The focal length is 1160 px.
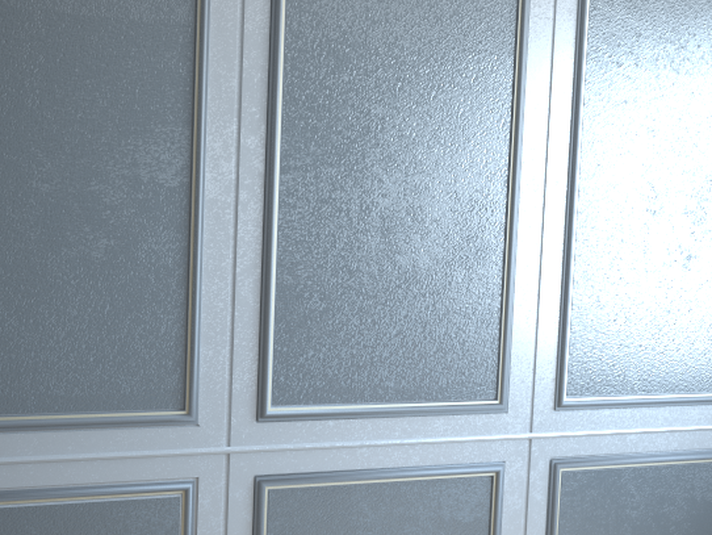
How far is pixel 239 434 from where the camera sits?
3.28 m

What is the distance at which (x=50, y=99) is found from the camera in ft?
9.81

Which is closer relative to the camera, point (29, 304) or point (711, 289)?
point (29, 304)

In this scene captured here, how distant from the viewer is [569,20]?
3713mm

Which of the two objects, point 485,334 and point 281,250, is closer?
point 281,250

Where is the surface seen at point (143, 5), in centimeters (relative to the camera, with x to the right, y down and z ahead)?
(-56, -69, 309)

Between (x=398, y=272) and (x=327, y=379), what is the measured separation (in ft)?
1.26

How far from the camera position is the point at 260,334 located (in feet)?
10.8

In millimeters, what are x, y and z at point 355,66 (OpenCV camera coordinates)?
(-5, -575, 3385)

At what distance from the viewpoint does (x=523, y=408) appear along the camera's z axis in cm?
372

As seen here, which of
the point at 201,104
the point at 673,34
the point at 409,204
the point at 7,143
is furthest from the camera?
the point at 673,34

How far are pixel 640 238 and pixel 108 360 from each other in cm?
181

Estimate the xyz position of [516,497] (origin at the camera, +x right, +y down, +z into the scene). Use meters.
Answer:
(0.51, 0.73, 3.73)

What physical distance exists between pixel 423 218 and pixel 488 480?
855 mm

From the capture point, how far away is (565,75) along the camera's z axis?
3.72m

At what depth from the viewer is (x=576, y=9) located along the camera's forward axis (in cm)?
372

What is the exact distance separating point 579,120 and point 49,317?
1766 mm

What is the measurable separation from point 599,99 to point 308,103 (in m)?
1.01

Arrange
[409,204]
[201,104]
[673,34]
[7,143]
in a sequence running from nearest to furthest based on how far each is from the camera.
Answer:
[7,143] < [201,104] < [409,204] < [673,34]

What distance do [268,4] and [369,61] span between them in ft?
1.14

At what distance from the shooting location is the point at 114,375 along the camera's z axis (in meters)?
3.10

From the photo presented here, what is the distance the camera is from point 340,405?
3419 millimetres

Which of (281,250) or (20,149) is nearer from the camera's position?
(20,149)
